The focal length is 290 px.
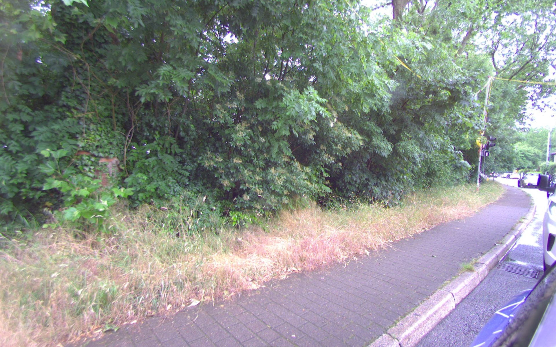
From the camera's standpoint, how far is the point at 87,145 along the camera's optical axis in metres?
3.84

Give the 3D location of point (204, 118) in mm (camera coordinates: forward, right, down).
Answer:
(4749, -1152, -826)

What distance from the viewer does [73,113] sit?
3.79m

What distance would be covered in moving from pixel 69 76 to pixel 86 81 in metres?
0.21

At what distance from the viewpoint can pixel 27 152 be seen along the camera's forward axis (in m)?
3.49

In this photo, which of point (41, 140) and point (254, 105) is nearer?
point (41, 140)

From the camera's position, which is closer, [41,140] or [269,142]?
[41,140]

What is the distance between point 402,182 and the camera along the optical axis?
33.7 feet

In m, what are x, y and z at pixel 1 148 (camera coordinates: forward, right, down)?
(3.30, -3.13, -0.24)

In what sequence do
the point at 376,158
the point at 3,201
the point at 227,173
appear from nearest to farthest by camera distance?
the point at 3,201 → the point at 227,173 → the point at 376,158

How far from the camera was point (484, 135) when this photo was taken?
14543mm

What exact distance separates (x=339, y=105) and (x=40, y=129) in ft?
15.7

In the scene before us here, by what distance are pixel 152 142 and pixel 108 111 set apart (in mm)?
700

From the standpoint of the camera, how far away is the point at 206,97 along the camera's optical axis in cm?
480

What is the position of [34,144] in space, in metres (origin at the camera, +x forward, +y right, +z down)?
(3.40, -2.84, -0.30)

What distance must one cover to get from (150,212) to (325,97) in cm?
291

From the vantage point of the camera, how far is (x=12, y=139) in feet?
11.0

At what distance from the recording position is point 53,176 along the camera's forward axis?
133 inches

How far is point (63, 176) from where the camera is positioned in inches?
133

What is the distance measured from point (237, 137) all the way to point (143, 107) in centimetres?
137

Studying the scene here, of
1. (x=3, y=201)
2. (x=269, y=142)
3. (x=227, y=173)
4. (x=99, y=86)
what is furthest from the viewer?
(x=269, y=142)

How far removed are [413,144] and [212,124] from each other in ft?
15.4
